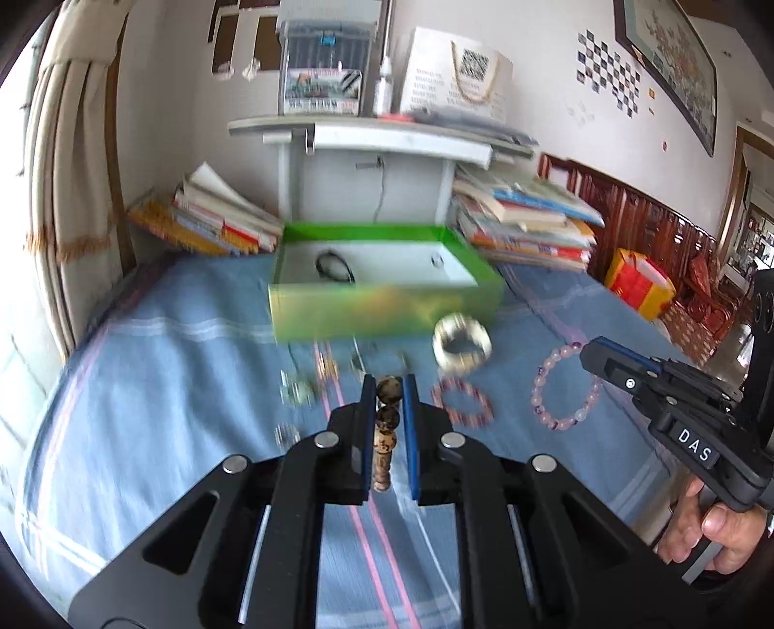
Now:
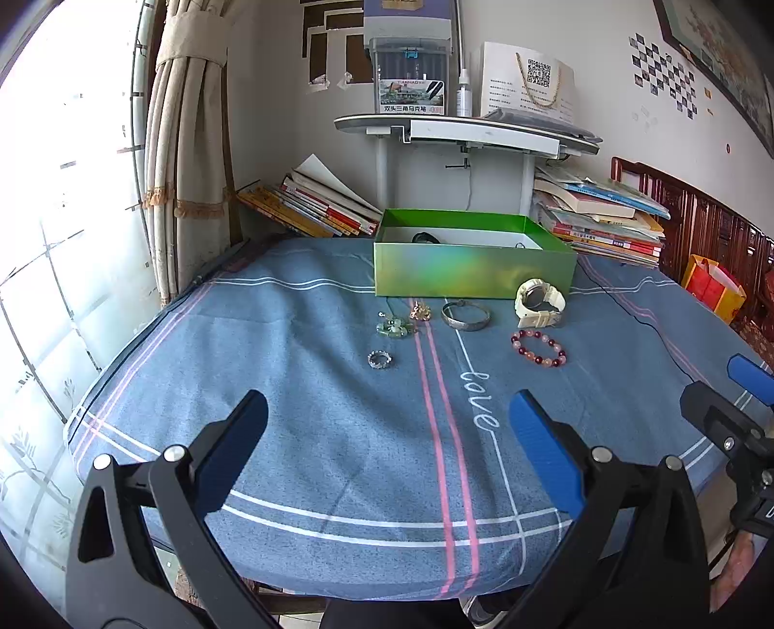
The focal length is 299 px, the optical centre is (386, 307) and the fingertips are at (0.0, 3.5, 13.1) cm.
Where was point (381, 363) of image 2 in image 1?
[289, 439]
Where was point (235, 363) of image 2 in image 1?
[141, 447]
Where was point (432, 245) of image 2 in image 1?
[338, 286]
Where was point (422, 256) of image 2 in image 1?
[327, 300]
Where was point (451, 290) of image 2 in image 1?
[361, 328]
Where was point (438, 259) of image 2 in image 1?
[345, 300]
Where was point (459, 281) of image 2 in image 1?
[370, 319]
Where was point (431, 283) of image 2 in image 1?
[338, 324]
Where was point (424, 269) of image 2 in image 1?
[330, 312]
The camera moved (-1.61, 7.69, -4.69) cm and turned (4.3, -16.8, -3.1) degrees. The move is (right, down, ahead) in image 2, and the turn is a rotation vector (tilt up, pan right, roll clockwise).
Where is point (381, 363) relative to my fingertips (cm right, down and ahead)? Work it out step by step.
In image 1: (289, 439)
Lens distortion: too large to triangulate
Estimated depth ≈ 27.9 cm
Right of the camera = (x - centre x) * depth / focal length = (381 - 386) * 27.9 / 299 = -0.5 cm
Down from the camera = (y - centre y) * depth / focal length = (363 - 307) * 27.9 / 299 = 5.2 cm
Offset = (right, down, depth) - fingertips = (-0.5, 5.2, 27.9) - (0.0, 3.5, 13.1) = (-0.5, 1.7, 14.8) cm
Is that point where the fingertips would close? no
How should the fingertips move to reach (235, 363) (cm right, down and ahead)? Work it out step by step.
In image 1: (141, 447)
Lens distortion: too large to triangulate
Estimated depth ≈ 27.3 cm
Right of the camera ≈ -15.4 cm
Down from the camera ≈ 5.8 cm
Offset = (right, down, depth) - fingertips = (-15.4, 5.8, 27.3) - (0.0, 3.5, 13.1) = (-15.4, 2.3, 14.2) cm
Is that point where the fingertips would close? no
